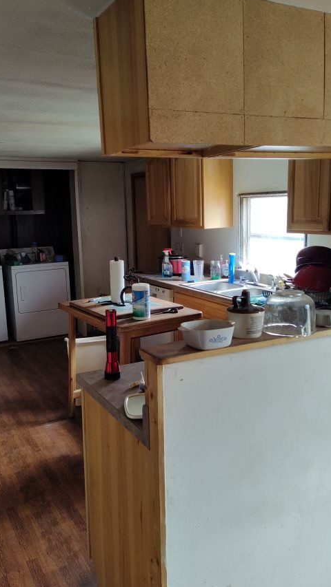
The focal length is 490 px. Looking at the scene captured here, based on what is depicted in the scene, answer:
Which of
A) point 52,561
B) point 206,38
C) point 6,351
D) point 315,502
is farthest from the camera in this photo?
point 6,351

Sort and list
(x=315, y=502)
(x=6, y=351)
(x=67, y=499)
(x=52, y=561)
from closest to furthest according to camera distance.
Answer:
(x=315, y=502) < (x=52, y=561) < (x=67, y=499) < (x=6, y=351)

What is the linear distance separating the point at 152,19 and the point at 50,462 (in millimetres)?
2702

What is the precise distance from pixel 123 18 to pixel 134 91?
23cm

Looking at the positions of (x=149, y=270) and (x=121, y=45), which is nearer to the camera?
(x=121, y=45)

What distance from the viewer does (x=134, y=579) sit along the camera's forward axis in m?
1.70

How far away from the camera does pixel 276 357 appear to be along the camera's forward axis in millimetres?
1616

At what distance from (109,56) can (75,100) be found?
1331 mm

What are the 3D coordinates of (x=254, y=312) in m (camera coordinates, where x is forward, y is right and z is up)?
(1.58, 0.29, -0.06)

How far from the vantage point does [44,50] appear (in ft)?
6.47

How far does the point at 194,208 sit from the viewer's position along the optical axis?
4515mm

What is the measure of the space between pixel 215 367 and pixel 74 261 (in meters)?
5.28

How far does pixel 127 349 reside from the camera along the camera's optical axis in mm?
3058

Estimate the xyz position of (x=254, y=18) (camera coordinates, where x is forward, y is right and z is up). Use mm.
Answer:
(1557, 287, 886)

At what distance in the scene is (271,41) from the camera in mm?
1588

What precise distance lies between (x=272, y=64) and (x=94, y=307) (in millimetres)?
2115

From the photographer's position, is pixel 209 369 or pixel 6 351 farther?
pixel 6 351

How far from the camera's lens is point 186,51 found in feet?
4.76

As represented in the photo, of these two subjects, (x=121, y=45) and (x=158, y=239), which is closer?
(x=121, y=45)

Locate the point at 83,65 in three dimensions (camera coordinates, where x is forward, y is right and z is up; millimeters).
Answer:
(2186, -373, 1034)

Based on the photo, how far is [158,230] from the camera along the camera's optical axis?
19.8ft

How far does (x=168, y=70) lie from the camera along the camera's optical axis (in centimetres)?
143

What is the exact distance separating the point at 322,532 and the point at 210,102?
160 cm
